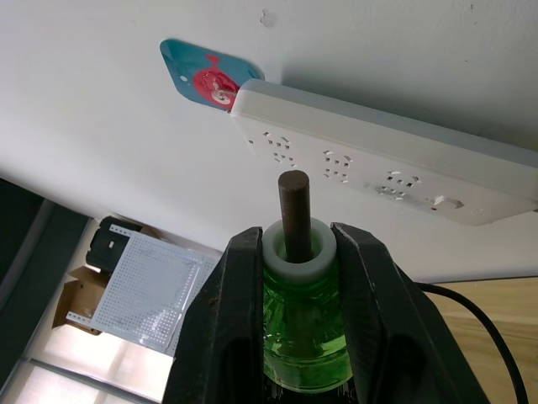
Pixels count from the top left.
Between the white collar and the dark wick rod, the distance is 17 mm.
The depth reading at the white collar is 84 mm.
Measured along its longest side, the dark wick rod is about 25 mm.
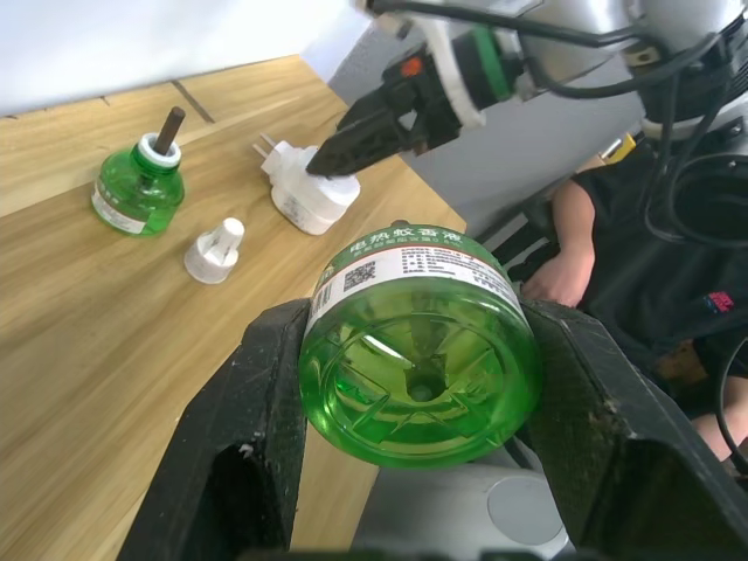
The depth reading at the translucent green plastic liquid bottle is 79 mm.
